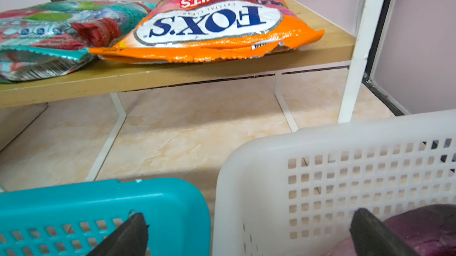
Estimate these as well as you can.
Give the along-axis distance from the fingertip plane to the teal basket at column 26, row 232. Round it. Depth-wise, along the approach, the teal basket at column 26, row 232 lies in front of the fingers by 0.02 m.
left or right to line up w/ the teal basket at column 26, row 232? In this image, the teal basket at column 26, row 232 sits on the gripper's left.
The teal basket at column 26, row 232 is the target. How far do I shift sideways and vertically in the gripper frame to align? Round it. The alignment correction needed for the teal basket at column 26, row 232 in gripper coordinates is 0.14 m left and 0.04 m down.
